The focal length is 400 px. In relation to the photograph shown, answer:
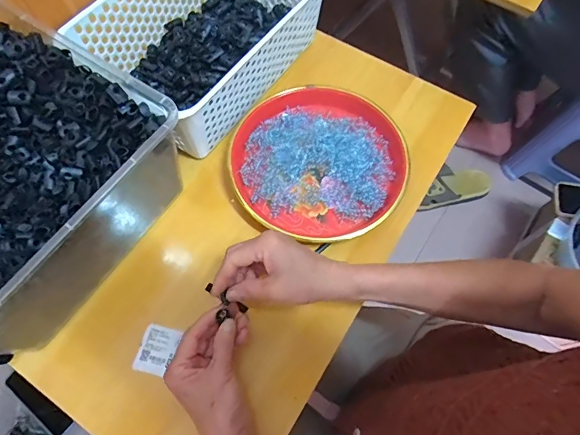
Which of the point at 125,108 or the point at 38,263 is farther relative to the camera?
the point at 125,108

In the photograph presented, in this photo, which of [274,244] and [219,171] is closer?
[274,244]

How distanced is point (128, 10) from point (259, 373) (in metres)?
0.487

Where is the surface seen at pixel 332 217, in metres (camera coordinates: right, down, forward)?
(0.052, 0.000, 0.493)

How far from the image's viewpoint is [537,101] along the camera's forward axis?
3.464 feet

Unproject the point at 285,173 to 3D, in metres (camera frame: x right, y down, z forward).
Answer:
(-0.006, -0.057, 0.510)

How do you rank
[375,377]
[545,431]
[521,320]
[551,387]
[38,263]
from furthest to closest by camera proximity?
[375,377]
[521,320]
[38,263]
[551,387]
[545,431]

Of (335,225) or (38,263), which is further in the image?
(335,225)

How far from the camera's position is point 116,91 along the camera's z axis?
408 mm

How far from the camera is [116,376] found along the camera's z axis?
436 mm

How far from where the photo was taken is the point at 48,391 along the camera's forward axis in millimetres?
413

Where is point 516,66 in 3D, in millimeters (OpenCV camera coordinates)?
(510, -339, 898)

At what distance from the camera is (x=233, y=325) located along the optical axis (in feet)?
1.310

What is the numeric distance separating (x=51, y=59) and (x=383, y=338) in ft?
1.641

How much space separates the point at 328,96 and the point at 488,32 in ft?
1.662

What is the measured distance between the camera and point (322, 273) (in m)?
0.369

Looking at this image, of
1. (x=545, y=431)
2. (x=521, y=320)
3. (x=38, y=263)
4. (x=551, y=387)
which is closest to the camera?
(x=545, y=431)

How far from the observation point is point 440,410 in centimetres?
32.1

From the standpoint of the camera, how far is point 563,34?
72.6 cm

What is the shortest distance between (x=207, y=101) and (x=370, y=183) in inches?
8.61

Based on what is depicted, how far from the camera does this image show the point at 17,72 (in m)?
0.411

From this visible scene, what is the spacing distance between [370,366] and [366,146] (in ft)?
0.938

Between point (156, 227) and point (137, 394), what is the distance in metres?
0.195
